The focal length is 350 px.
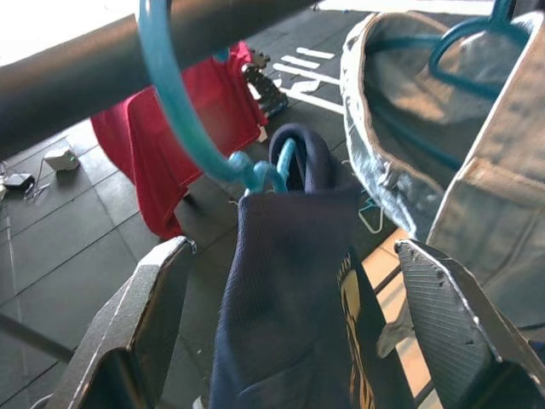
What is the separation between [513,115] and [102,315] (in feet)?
0.562

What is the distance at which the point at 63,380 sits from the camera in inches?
2.39

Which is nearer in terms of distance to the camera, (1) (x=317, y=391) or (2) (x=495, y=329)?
(2) (x=495, y=329)

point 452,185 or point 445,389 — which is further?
point 452,185

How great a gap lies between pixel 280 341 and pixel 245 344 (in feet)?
0.047

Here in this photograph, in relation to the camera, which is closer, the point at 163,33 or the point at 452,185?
the point at 163,33

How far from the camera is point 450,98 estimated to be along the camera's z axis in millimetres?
259

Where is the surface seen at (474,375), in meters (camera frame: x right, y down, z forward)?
(0.040, 0.035, 0.069)

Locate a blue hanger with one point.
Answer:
(174, 112)

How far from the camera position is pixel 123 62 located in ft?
0.324

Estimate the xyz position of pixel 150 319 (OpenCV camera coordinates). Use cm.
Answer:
(-2.7, 2.5, 7.4)

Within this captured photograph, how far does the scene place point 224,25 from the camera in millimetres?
112

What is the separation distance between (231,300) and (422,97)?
0.230 meters

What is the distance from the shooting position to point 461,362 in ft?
0.239

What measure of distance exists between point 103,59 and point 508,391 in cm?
12.3

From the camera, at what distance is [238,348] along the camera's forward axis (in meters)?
0.124

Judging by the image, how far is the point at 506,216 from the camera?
16.6cm

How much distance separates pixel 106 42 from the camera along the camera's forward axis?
9.7 cm
